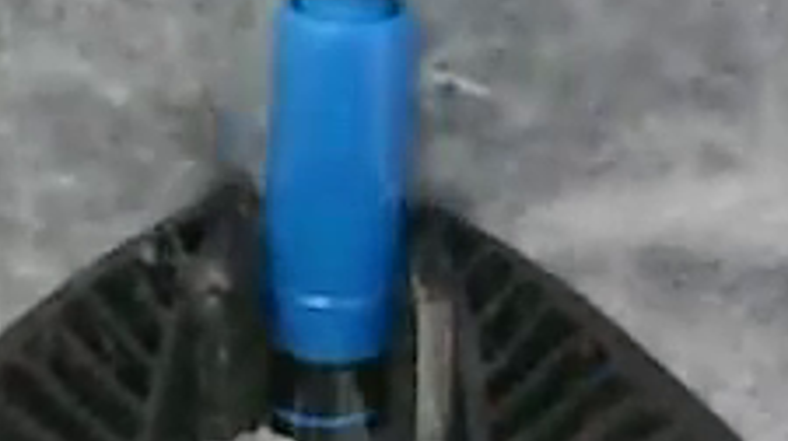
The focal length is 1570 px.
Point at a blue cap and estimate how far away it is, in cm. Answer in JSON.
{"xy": [348, 43], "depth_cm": 12.1}
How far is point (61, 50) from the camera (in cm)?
12.3
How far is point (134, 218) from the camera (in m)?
0.13
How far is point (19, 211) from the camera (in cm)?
12.9
